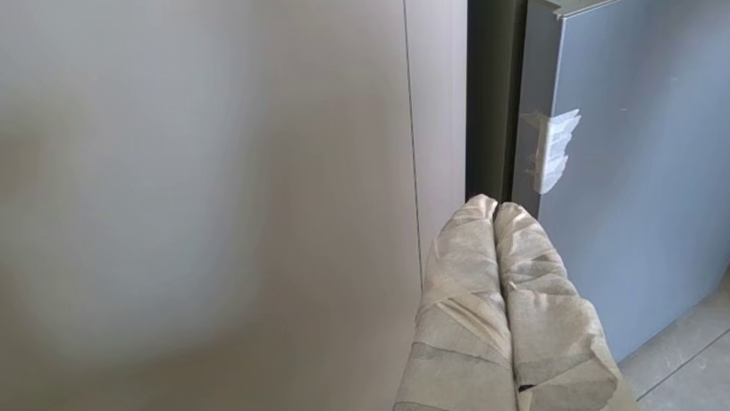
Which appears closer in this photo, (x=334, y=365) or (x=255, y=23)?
(x=255, y=23)

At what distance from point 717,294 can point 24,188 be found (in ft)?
4.188

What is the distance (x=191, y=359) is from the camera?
608 millimetres

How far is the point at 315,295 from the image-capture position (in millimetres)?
650

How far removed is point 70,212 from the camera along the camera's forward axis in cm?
46.4

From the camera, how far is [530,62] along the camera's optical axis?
21.85 inches

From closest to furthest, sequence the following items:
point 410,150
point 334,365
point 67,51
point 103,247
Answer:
point 67,51
point 103,247
point 410,150
point 334,365

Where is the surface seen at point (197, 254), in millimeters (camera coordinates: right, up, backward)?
(-146, -43, -542)

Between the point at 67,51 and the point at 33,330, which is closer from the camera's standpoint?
the point at 67,51

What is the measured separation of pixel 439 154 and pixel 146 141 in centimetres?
28.9

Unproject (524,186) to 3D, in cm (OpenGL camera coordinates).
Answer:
(17.2, 2.2, -63.4)

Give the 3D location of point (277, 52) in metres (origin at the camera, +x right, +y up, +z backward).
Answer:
(-0.066, 0.117, -0.476)

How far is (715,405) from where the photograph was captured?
1012mm

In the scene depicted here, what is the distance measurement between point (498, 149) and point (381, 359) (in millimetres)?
325

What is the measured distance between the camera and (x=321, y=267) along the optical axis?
0.630 meters

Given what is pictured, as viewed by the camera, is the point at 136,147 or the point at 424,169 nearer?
the point at 136,147

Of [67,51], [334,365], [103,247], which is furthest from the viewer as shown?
[334,365]

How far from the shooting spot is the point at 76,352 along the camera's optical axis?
53.4 centimetres

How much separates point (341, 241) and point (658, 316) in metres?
0.730

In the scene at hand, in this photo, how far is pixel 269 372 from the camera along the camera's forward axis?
2.233 ft

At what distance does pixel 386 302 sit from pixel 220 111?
13.19 inches

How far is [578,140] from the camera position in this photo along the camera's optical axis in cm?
60.3

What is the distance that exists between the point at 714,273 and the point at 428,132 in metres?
0.826
